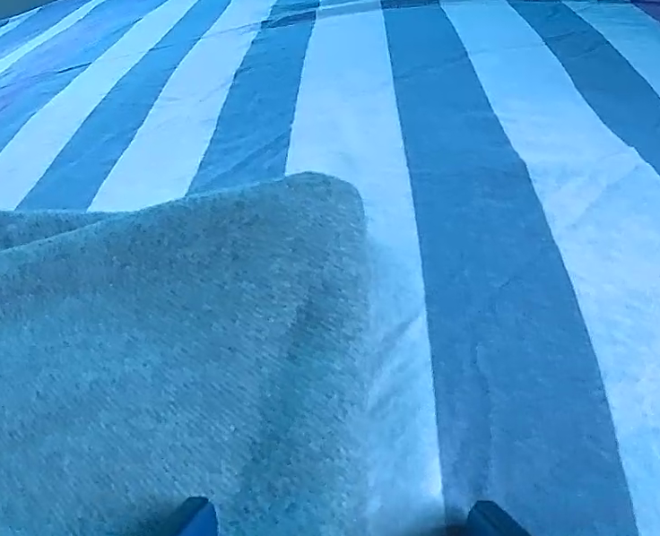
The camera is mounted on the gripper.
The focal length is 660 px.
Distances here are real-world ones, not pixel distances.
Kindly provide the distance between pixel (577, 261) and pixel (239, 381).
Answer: roughly 13 cm
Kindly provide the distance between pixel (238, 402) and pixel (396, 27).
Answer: roughly 41 cm
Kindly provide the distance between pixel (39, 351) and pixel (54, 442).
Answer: roughly 4 cm
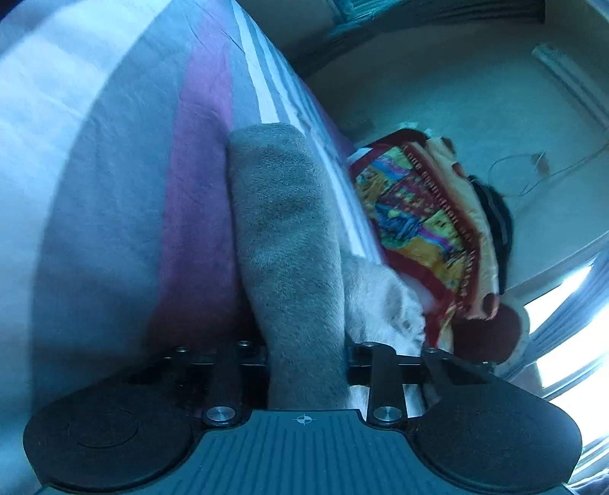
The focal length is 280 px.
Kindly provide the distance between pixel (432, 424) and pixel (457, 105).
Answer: roughly 207 cm
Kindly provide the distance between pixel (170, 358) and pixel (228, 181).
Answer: roughly 9 cm
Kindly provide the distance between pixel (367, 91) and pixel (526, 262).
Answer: roughly 160 cm
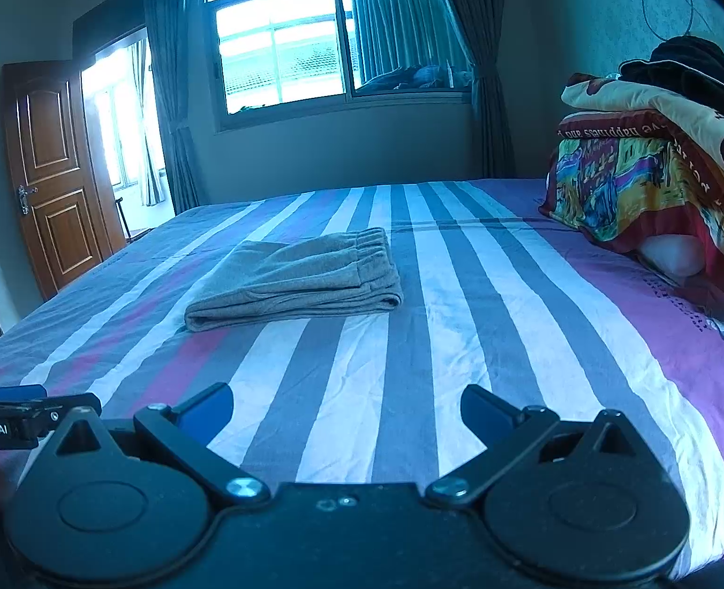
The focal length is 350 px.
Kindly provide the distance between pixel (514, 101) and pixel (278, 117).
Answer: roughly 151 cm
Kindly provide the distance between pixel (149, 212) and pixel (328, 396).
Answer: roughly 417 cm
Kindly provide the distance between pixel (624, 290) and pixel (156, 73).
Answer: roughly 254 cm
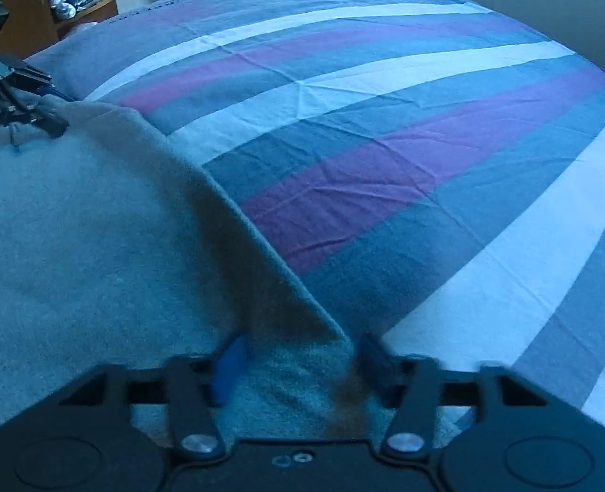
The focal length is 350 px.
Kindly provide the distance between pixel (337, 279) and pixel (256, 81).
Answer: roughly 22 cm
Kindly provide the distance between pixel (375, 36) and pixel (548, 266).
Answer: roughly 36 cm
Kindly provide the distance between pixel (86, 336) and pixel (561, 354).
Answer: roughly 24 cm
